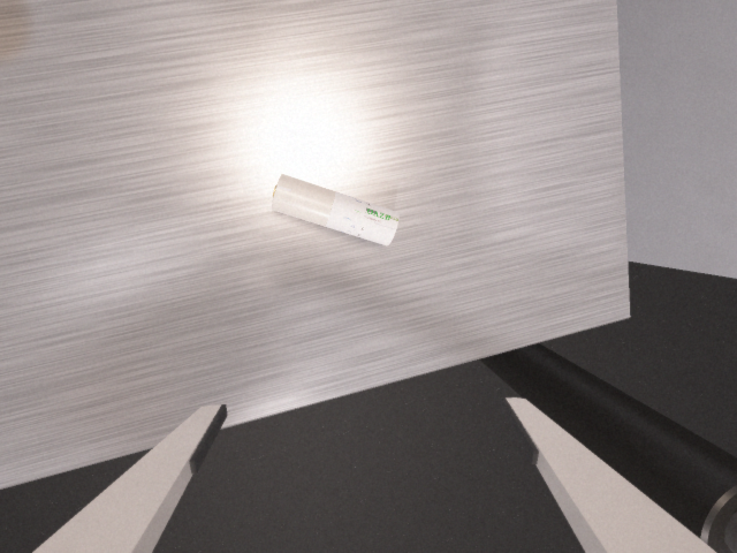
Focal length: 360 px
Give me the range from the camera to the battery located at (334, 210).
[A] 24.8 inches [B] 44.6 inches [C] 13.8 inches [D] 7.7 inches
[D] 7.7 inches
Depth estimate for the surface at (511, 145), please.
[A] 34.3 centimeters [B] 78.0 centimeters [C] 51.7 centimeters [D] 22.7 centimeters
[D] 22.7 centimeters
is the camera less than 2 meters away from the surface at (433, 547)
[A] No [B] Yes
[B] Yes
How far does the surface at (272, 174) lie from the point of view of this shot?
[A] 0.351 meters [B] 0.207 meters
[B] 0.207 meters
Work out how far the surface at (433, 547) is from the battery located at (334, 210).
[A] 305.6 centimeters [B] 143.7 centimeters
[B] 143.7 centimeters
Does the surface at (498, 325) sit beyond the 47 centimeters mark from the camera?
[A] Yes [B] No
[B] No
